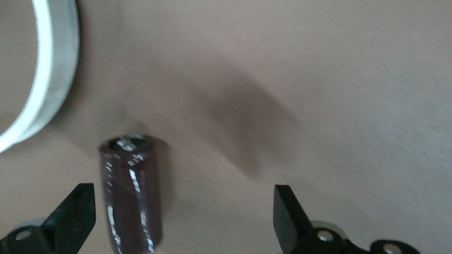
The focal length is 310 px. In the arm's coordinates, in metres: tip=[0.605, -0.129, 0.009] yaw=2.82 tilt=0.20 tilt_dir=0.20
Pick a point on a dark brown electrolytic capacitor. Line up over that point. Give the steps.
Dark brown electrolytic capacitor: pixel (133, 197)
Where the gripper would land: (189, 189)
Offset right in the picture ≈ -0.024 m
Offset up in the picture ≈ 0.008 m (measured in the arm's xy plane; from this camera angle, the point appears below the landing spot)
Picture right, in the arm's axes = (cos(yaw), sin(yaw)) = (cos(2.82), sin(2.82)) = (-0.949, 0.316)
Picture up, in the arm's axes = (-sin(yaw), cos(yaw)) = (-0.316, -0.949)
Move = offset right × picture right + offset up × picture up = -0.024 × (-0.949, 0.316) + 0.008 × (-0.316, -0.949) = (0.020, -0.015) m
Goal = tip + move = (0.605, -0.129) + (0.020, -0.015) = (0.625, -0.144) m
Length of the move = √(0.020² + (-0.015)²) = 0.025 m
Lined up already (within 0.02 m)? 0.025 ≥ 0.02, so no
